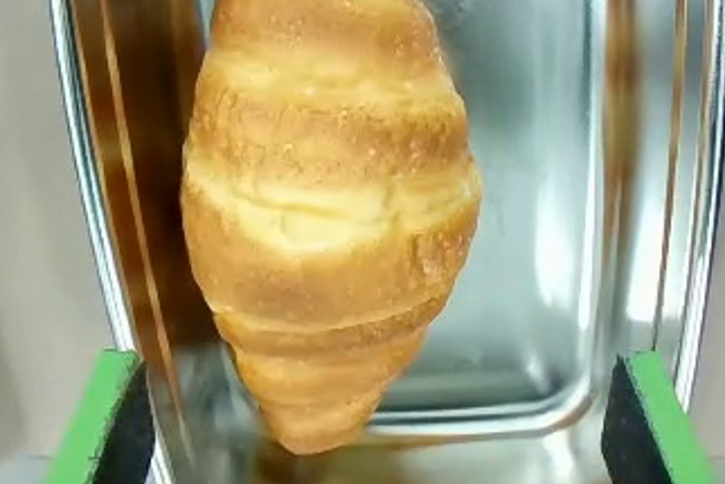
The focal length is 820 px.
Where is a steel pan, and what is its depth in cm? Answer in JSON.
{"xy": [543, 194], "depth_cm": 21.3}
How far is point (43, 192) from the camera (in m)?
0.22
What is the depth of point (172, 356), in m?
0.19
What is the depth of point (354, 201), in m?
0.16
